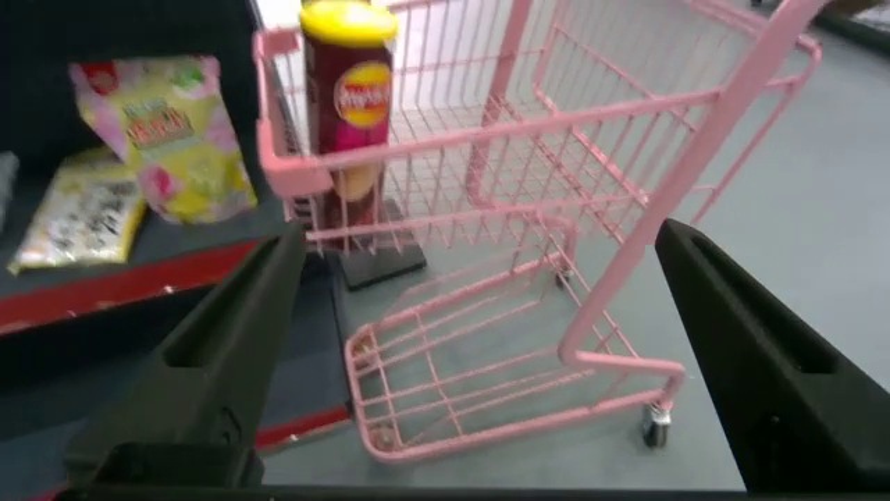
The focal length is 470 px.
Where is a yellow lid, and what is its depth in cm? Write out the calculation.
Pixel: (351, 22)
Edge pixels: (301, 23), (397, 23)
Apparent size = 397 - 301 = 96 px
Physical size ≈ 6.4 cm
Depth = focal length × physical size / apparent size = 470 × 6.4 / 96 = 31.3 cm
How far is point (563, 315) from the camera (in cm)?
106.0
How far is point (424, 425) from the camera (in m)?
0.89
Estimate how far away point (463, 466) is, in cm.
85.9
